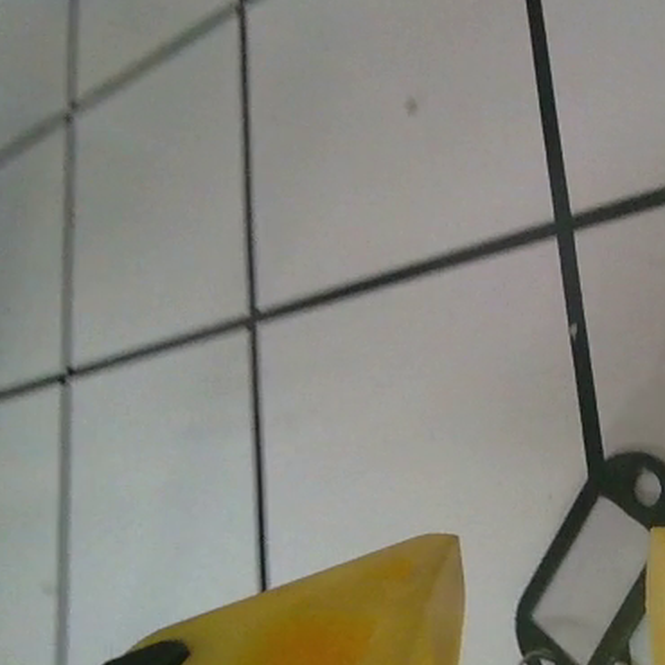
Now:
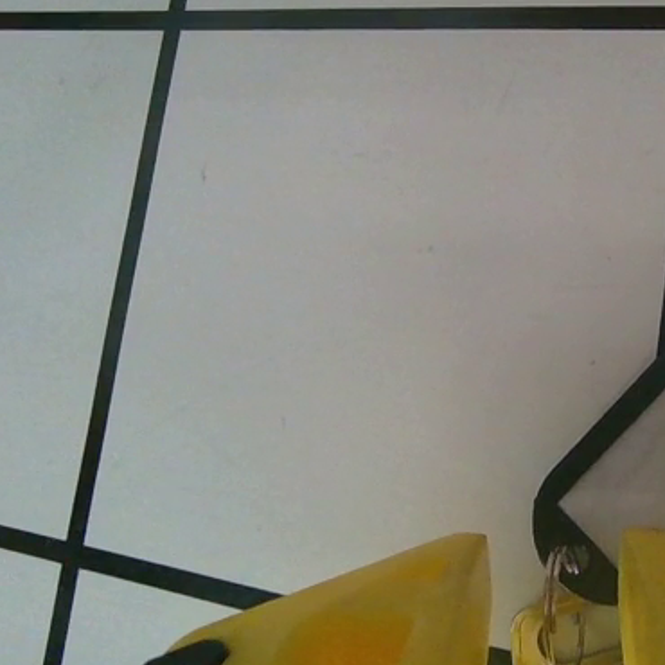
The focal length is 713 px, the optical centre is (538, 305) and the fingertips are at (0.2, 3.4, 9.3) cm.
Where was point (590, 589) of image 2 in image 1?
out of view
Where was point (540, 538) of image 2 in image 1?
[521, 642]
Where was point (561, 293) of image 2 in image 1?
[513, 456]
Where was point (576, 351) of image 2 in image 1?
[528, 500]
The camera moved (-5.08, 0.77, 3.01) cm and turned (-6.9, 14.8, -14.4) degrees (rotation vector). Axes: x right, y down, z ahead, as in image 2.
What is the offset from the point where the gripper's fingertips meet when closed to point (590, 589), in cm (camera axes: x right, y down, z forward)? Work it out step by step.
Match in image 1: out of view, so can't triangulate
Depth by eye: about 10.1 cm
Right of the camera = (x - centre x) * depth / focal length = (590 - 538) * 10.1 / 713 = 0.7 cm
Down from the camera = (y - centre y) * depth / focal length = (589 - 305) * 10.1 / 713 = 4.0 cm
Offset = (right, down, depth) - fingertips = (0.7, 4.0, 10.1) - (0.2, 3.4, 9.3) = (0.5, 0.6, 0.8) cm
Between the fingers? yes
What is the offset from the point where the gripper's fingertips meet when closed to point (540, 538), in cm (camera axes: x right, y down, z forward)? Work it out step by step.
Match in image 1: (521, 642)
Lens distortion: small
Corrected for the turn = (521, 642) rotated by (6.9, -14.8, 14.4) degrees = (263, 520)
Shift in x = 263 - 540 = -277 px
Pixels from centre = 263 - 538 = -275 px
Depth = (focal length * move right - pixels from centre * move ahead) / shift = (713 * (-5.08) - (-275) * 3.01) / (-277) = (-3622.04 - (-827.75)) / (-277) = -2794.29 / (-277) = 10.1 cm
Right of the camera = (x - centre x) * depth / focal length = (540 - 538) * 10.1 / 713 = 0.0 cm
Down from the camera = (y - centre y) * depth / focal length = (538 - 305) * 10.1 / 713 = 3.3 cm
Offset = (right, down, depth) - fingertips = (0.0, 3.3, 10.1) - (0.2, 3.4, 9.3) = (-0.2, -0.1, 0.8) cm
Between the fingers? maybe
